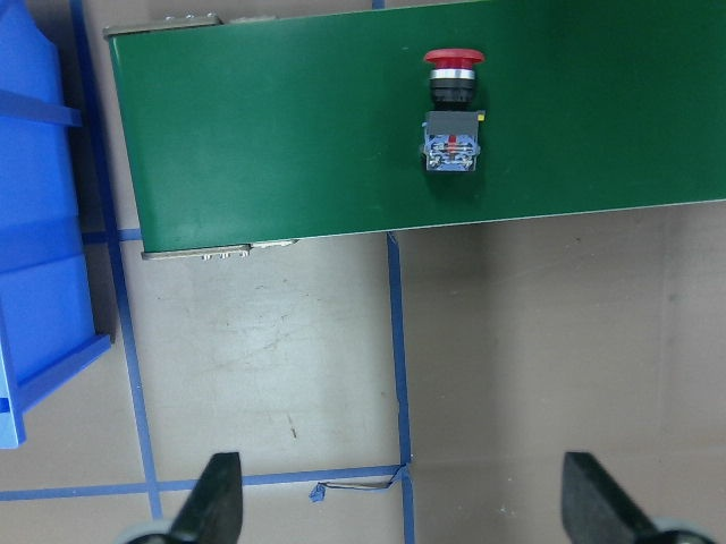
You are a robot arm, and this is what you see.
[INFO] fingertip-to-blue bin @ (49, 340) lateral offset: left by 25.0 cm
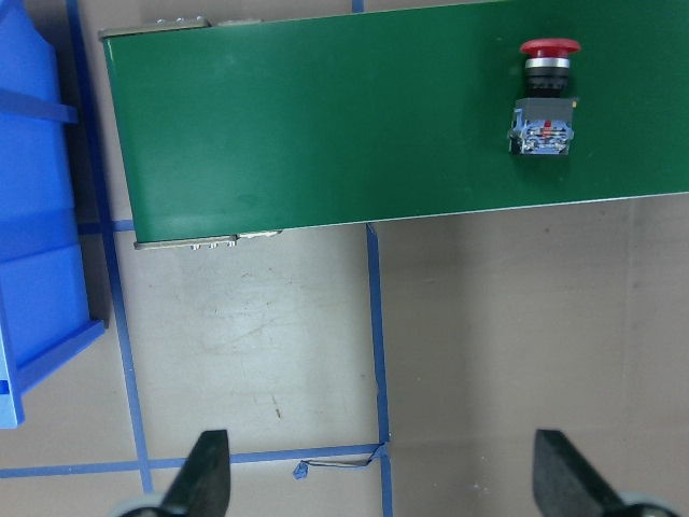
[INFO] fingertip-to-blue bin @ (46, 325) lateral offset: left by 25.1 cm
